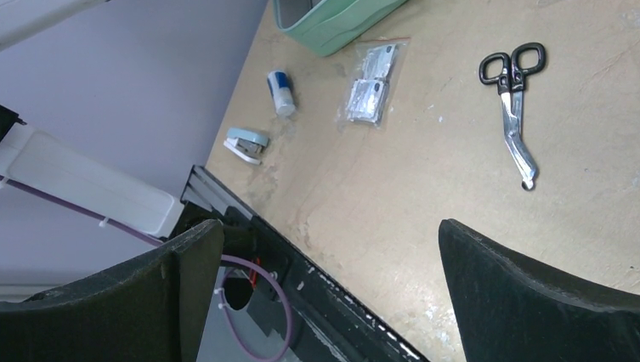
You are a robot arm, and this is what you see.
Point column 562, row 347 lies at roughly 6.7 centimeters from the camera.
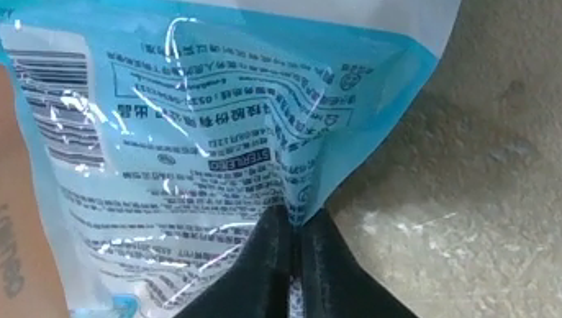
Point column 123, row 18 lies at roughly 12.4 centimeters from the camera.
